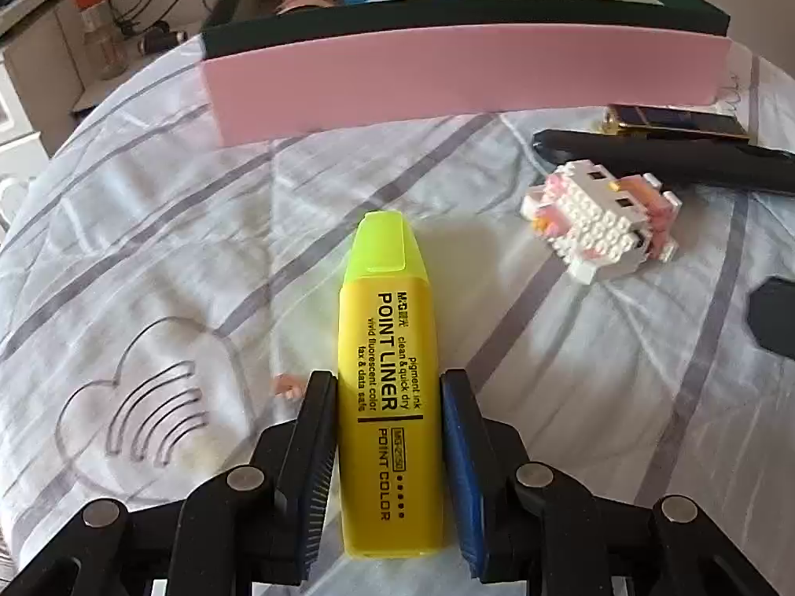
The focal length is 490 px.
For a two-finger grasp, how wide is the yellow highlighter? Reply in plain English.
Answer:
Approximately 23 mm.
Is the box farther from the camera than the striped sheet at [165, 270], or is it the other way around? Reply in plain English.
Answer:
The box is farther.
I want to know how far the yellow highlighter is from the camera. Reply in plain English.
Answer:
It's about 114 mm away.
